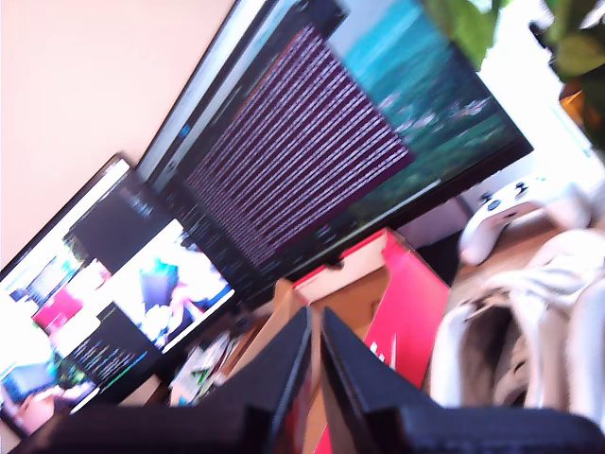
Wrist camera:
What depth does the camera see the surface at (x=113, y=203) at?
83.4 cm.
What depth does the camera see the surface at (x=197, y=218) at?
75.0 cm.
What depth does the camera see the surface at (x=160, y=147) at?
71.0 cm.
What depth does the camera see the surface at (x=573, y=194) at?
45.2 cm.
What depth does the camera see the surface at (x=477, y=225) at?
54.4 cm.
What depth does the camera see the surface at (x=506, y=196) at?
53.1 cm.
